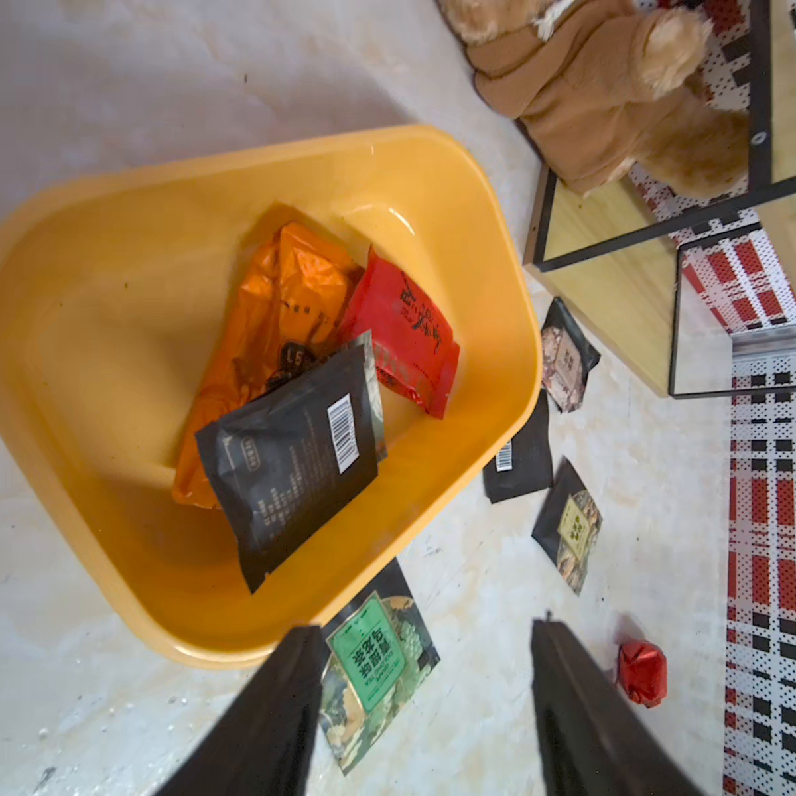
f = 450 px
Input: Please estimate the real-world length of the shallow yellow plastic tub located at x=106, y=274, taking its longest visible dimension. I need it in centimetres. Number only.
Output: 24.4
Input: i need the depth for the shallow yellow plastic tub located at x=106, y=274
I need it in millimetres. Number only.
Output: 185
